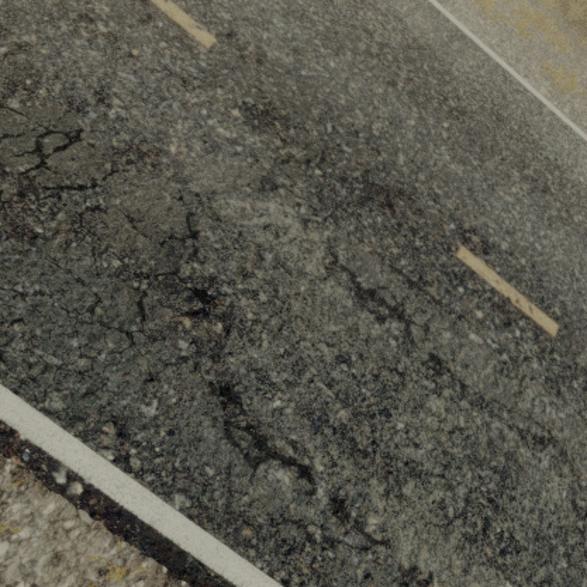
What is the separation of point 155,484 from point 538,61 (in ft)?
27.3

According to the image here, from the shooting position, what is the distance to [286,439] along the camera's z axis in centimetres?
386

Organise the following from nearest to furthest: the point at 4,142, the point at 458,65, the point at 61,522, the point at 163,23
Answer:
the point at 61,522 → the point at 4,142 → the point at 163,23 → the point at 458,65

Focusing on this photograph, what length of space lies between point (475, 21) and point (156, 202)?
6231 mm

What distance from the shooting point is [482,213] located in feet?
17.5

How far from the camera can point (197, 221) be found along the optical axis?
397 cm

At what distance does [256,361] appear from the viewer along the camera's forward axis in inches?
154

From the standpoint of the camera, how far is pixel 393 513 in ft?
13.3

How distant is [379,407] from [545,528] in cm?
204

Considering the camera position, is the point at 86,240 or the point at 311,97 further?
the point at 311,97

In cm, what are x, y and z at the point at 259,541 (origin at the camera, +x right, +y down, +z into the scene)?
(-25, 184, 365)

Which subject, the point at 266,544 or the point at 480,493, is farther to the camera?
the point at 480,493

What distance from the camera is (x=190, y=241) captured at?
3911 millimetres

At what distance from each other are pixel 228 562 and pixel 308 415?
118 cm

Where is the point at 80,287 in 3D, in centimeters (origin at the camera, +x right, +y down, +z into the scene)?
(-165, -6, 353)

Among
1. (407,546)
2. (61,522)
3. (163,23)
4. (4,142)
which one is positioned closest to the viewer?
(61,522)

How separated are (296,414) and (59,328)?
6.52 ft

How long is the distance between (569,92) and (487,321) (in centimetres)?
514

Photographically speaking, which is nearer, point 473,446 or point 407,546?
point 407,546

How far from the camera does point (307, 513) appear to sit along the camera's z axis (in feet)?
12.5

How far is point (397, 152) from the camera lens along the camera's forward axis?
5.06m

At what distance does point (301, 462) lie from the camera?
386cm

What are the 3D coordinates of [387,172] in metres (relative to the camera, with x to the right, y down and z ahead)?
(1.06, -1.37, 4.92)
